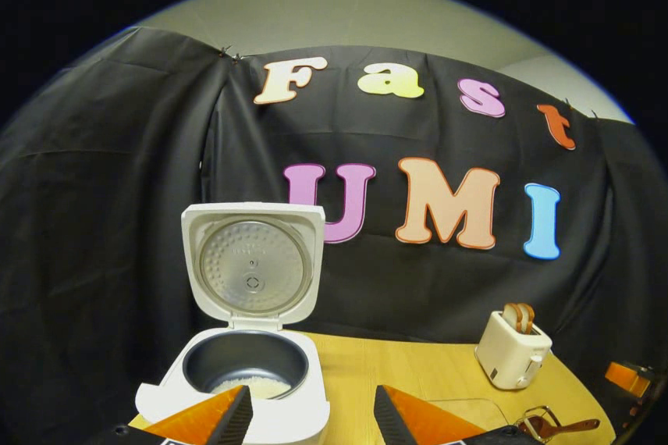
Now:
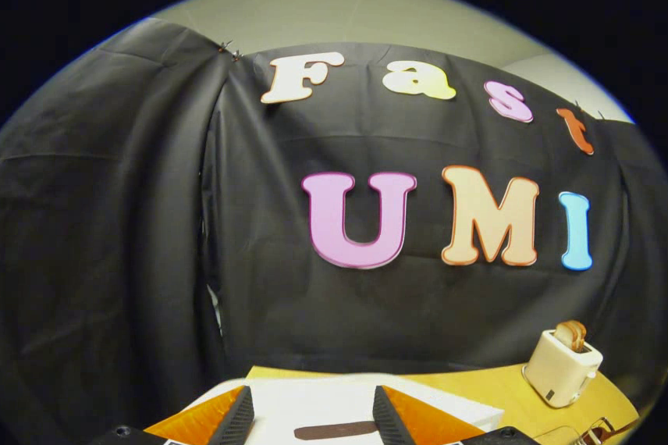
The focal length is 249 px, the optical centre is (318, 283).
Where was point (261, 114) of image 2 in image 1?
[253, 113]
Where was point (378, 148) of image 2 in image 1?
[345, 143]
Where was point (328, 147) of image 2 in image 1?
[305, 141]
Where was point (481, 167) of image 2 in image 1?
[439, 158]
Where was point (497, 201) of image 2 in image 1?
[452, 188]
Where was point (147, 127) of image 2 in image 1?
[158, 127]
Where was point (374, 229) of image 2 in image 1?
[340, 211]
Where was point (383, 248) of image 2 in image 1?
[346, 227]
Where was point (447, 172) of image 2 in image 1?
[403, 163]
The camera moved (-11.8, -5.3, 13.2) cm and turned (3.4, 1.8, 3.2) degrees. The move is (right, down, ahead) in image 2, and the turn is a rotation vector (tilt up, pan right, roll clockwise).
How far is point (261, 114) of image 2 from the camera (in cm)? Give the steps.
Same point in image 1: (253, 113)
Lens distortion: too large to triangulate
Depth by eye ≈ 60.8 cm
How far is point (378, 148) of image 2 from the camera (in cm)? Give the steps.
Same point in image 1: (345, 143)
Lens distortion: too large to triangulate
Depth by eye ≈ 56.8 cm
